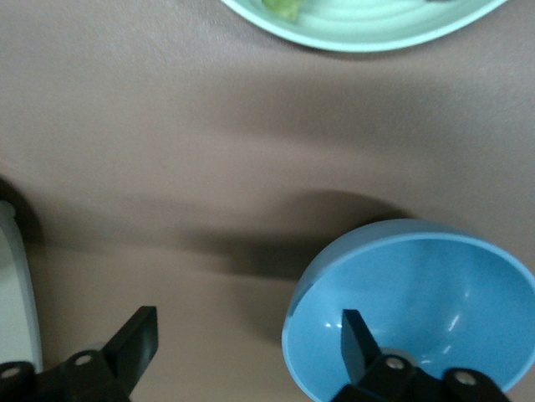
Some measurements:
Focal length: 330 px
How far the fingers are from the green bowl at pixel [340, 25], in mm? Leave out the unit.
154

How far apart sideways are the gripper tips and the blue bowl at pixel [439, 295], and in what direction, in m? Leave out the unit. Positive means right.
0.123

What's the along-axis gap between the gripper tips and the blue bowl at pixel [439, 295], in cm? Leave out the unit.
5.1

